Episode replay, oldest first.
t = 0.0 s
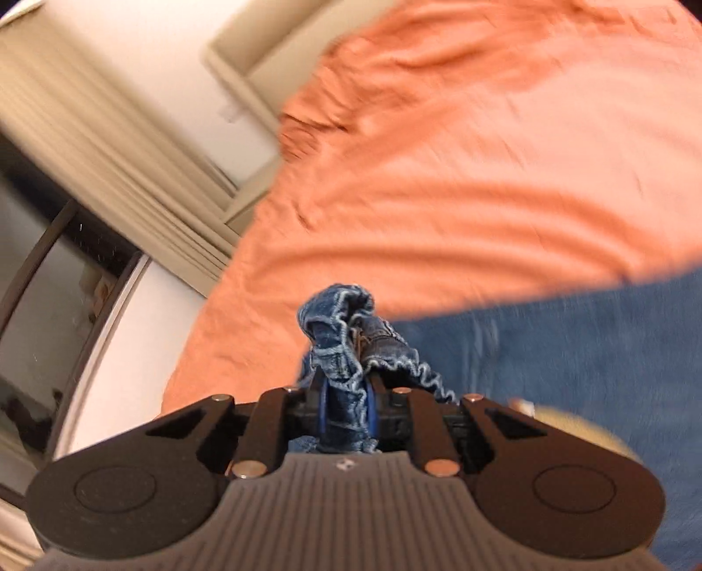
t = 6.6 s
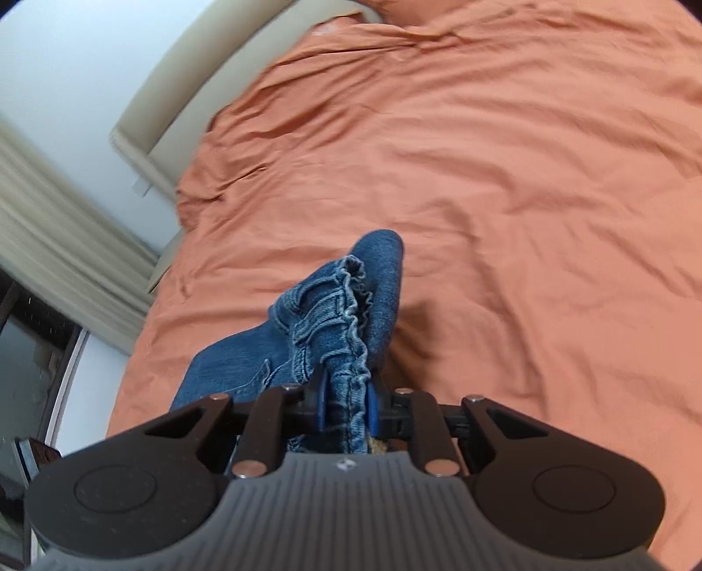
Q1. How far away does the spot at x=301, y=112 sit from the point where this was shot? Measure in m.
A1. Roughly 0.758 m.

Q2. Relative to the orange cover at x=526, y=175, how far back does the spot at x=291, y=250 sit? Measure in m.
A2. That's about 0.203 m.

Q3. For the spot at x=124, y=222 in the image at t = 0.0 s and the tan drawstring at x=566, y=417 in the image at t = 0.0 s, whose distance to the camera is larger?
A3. The spot at x=124, y=222 in the image at t = 0.0 s lies farther out.

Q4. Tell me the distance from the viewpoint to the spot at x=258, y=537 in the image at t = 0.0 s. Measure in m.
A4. The depth is 0.038 m.

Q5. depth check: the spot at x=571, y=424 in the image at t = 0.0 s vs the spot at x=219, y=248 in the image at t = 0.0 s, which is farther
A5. The spot at x=219, y=248 in the image at t = 0.0 s, I'd say.

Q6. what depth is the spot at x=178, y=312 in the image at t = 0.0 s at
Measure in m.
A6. Estimated at 1.380 m.

